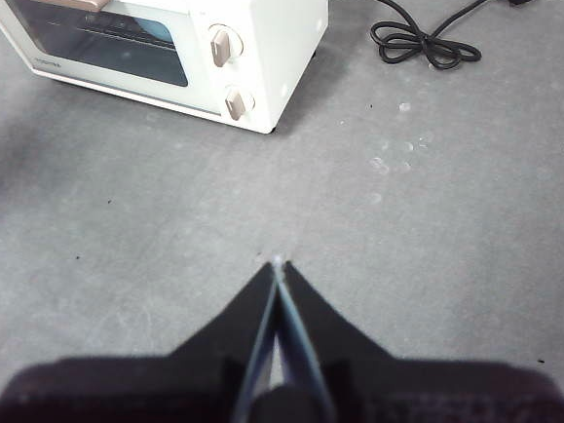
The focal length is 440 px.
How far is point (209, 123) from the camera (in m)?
0.568
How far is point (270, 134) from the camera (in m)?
0.550
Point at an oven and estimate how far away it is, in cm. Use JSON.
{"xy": [169, 28], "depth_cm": 43.4}
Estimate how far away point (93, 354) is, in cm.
41.8
